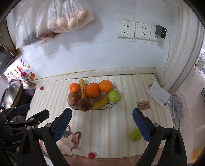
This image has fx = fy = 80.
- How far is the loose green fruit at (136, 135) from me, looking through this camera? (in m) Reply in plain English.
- Relative to the camera, the loose green fruit at (136, 135) sits at a depth of 0.260 m.
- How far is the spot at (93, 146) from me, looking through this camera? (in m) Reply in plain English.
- Relative to the camera, the spot at (93, 146) sits at a depth of 0.278 m.
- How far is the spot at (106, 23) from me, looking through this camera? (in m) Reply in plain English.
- Relative to the camera, the spot at (106, 23) sits at a depth of 0.269 m.
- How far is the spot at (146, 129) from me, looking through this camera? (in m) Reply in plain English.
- Relative to the camera, the spot at (146, 129) sits at a depth of 0.067 m.
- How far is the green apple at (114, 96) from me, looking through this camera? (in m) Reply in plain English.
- Relative to the camera, the green apple at (114, 96) sits at a depth of 0.345 m.
